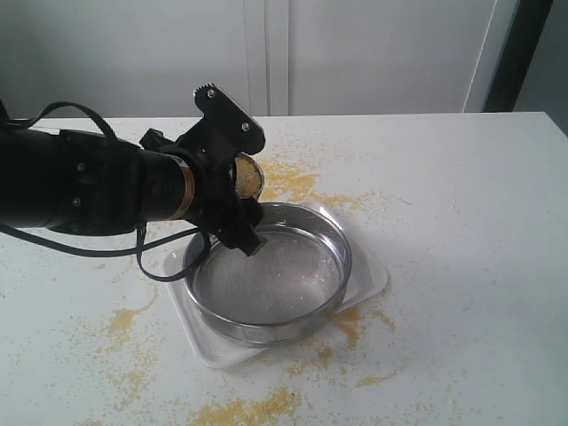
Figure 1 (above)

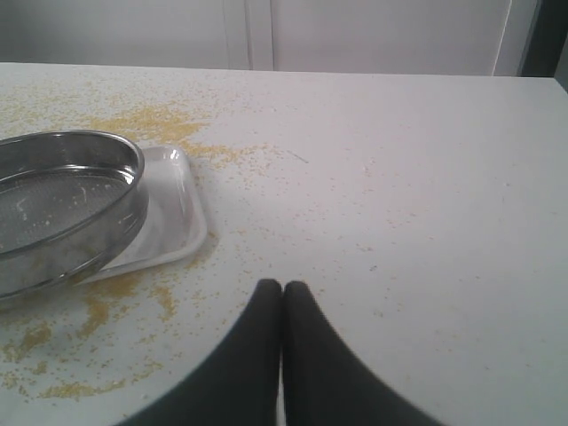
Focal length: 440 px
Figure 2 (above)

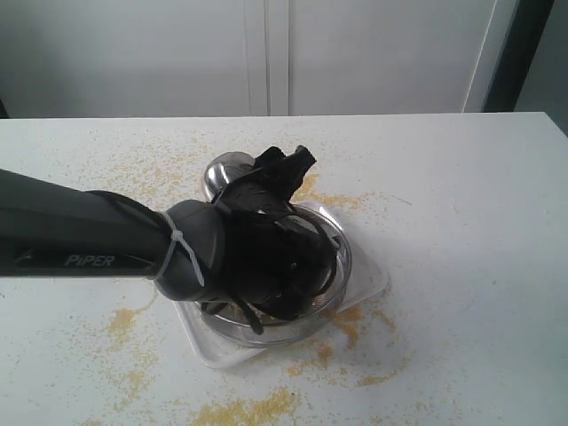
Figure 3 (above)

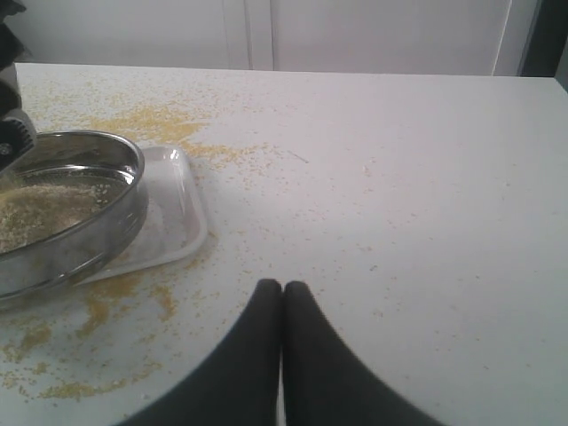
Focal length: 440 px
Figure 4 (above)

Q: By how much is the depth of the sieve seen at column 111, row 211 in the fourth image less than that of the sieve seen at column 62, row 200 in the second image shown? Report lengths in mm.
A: 99
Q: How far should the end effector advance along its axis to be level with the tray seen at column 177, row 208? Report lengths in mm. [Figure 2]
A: 290
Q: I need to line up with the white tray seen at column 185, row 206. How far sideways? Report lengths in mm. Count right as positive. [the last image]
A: -91
